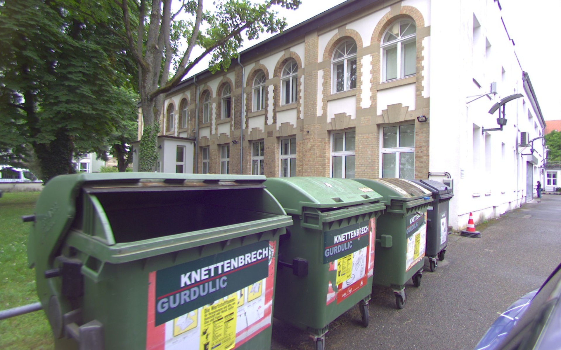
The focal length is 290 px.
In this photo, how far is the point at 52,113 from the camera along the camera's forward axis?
13583 millimetres

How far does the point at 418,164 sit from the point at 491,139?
4.69 m

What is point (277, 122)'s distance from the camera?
13.6 metres

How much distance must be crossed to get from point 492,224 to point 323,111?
7.01 m

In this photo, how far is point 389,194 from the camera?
3198 millimetres

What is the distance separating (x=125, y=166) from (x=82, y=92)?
43.1ft

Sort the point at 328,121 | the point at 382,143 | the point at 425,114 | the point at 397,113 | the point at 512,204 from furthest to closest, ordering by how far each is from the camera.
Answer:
the point at 512,204
the point at 328,121
the point at 382,143
the point at 397,113
the point at 425,114

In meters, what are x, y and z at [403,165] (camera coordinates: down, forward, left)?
(-0.22, 10.10, -4.40)

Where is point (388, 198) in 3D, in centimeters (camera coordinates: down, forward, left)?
(29, 320, -123)

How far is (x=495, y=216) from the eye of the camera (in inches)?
465

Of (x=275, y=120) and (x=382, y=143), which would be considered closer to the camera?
(x=382, y=143)

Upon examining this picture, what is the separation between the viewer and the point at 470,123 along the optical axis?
29.1 ft

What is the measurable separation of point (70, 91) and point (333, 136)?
11.1 meters

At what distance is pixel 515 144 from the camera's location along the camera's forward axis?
15.3 meters

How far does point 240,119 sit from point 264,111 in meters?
1.76

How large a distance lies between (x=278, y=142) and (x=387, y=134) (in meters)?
5.03

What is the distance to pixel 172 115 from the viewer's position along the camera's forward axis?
22557mm

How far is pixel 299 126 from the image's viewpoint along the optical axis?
12.6 m

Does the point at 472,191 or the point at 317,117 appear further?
the point at 317,117

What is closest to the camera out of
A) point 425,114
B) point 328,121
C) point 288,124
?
point 425,114

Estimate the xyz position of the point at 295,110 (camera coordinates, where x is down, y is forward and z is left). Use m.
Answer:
(-2.60, 12.83, -0.83)

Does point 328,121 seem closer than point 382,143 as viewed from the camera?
No

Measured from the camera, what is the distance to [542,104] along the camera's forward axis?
27.3 metres
